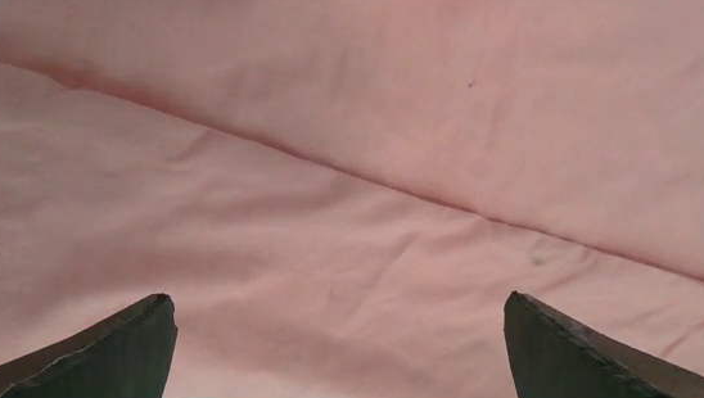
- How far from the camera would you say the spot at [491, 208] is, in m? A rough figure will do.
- 0.24 m
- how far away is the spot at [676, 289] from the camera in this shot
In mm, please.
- 312 mm
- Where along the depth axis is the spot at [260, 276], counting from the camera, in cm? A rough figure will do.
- 21 cm
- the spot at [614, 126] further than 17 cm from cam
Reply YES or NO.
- YES
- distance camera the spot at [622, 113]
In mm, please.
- 248 mm
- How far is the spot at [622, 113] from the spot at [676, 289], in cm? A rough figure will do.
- 13 cm
